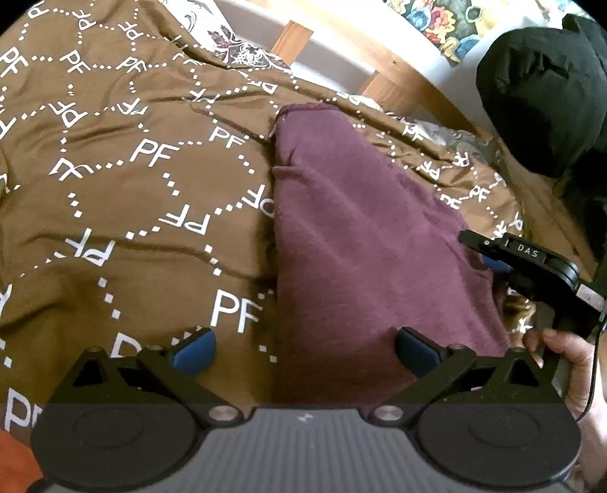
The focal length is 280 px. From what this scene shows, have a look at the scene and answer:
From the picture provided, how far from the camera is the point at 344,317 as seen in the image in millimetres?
145

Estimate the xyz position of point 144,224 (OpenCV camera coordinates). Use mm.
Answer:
(-102, -24, 155)

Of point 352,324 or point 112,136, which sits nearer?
point 352,324

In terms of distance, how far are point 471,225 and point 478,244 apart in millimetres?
144

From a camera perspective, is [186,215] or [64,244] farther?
[186,215]

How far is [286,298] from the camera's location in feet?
0.524

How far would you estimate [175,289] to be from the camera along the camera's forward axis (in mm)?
152

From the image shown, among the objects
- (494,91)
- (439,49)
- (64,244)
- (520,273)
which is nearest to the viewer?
(64,244)

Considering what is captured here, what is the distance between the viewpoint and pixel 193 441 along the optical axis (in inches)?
1.85

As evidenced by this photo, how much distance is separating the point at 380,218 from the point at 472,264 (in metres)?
0.111

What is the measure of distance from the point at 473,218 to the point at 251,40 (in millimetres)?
469

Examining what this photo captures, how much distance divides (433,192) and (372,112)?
141 millimetres

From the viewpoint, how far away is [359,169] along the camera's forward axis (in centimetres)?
22.1

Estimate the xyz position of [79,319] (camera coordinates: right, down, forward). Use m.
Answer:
(-0.116, 0.029, 0.107)

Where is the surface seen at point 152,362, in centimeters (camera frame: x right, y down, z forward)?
(-5.2, 3.4, 8.1)

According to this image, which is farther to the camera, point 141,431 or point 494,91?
point 494,91

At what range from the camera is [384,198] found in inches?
8.33

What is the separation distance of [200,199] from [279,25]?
0.394 meters

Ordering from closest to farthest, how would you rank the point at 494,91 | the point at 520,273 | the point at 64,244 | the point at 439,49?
the point at 64,244 < the point at 520,273 < the point at 494,91 < the point at 439,49

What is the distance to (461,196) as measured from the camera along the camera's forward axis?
368mm

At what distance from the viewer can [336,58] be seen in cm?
42.2

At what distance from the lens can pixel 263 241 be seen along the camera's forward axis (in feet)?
0.676

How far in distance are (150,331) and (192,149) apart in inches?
6.01
